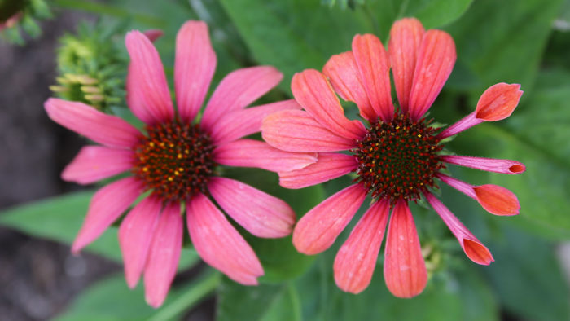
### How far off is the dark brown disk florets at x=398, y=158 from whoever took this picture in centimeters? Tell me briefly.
It's roughly 22.0 cm from the lens.

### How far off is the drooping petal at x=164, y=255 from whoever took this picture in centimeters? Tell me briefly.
It's roughly 23.2 cm from the lens.

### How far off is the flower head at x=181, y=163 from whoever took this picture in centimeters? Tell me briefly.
It's roughly 24.3 cm from the lens.

